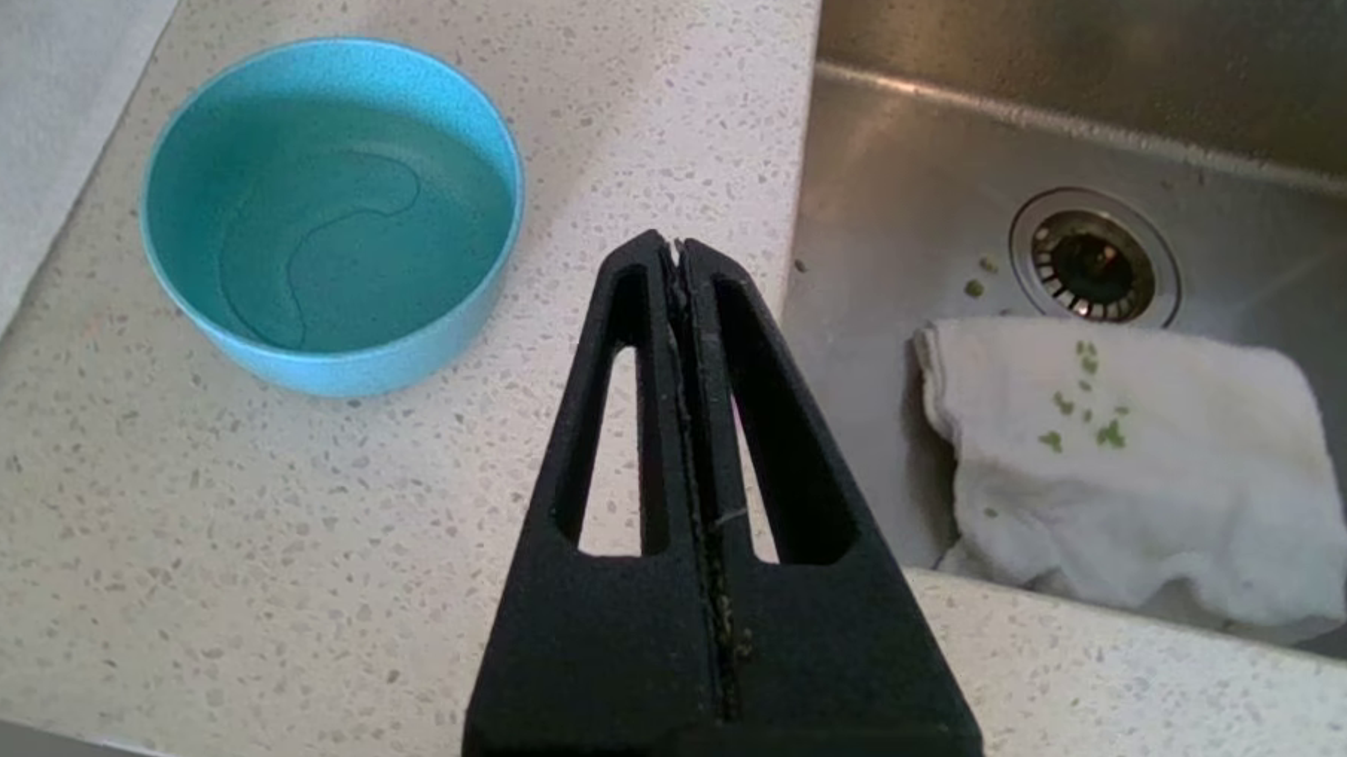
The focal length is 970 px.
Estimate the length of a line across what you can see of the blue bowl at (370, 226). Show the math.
Real span ≈ 11.4 cm
Edge pixels: (156, 144), (497, 275)
Span in pixels = √((497 − 156)² + (275 − 144)²) = 365 px
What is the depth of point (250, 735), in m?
0.27
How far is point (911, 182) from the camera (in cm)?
66.9
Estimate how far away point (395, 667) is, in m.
0.28
